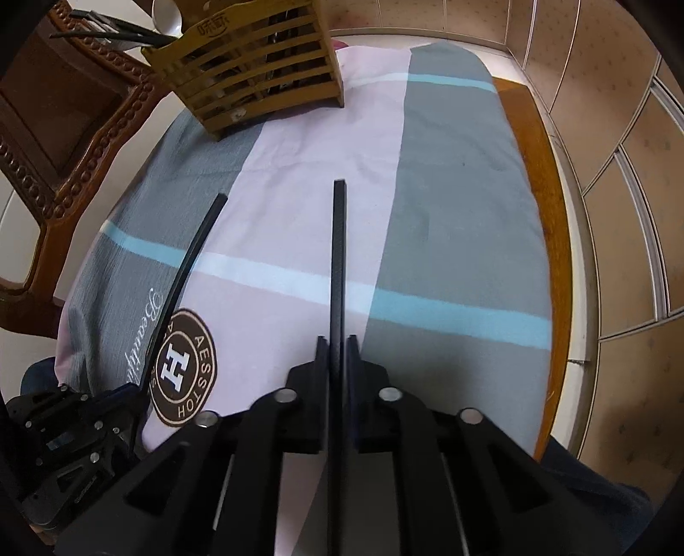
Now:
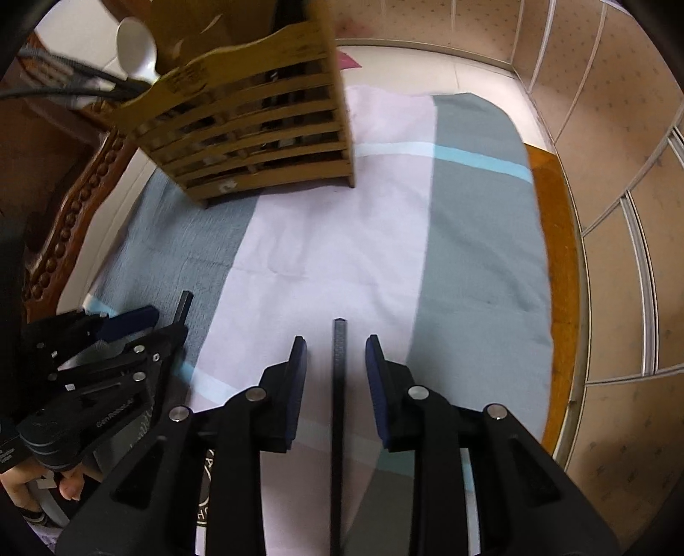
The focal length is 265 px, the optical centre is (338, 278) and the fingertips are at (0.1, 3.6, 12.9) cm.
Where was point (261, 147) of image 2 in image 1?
[266, 75]
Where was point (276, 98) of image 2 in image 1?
[277, 35]
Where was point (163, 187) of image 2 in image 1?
[180, 132]
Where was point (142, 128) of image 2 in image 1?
[170, 68]
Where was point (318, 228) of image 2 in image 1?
[313, 132]
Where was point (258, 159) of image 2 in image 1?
[264, 86]
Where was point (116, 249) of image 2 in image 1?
[135, 184]
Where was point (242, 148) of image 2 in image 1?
[251, 77]
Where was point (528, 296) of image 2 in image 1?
[500, 159]
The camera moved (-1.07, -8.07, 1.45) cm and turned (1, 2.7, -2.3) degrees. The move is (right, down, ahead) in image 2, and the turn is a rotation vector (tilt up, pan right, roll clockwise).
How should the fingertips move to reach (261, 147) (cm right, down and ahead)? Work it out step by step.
In image 1: (266, 75)
Lens distortion: too large to triangulate
Depth by eye: about 15.1 cm
Right of the camera: about -5.0 cm
Down from the camera: about -8.5 cm
Offset = (right, down, depth) - fingertips = (-5.0, -8.5, 15.1) - (0.1, 3.6, 12.9) = (-5.1, -12.1, 2.2) cm
If I closed now, would that point be between the fingertips? no
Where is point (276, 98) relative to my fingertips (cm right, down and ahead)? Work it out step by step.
In image 1: (277, 35)
Lens distortion: too large to triangulate
Depth by eye: about 11.6 cm
Right of the camera: about -3.3 cm
Down from the camera: about -9.7 cm
Offset = (right, down, depth) - fingertips = (-3.3, -9.7, 11.6) - (0.1, 3.6, 12.9) = (-3.4, -13.3, -1.3) cm
If I closed now, would that point be between the fingertips? no
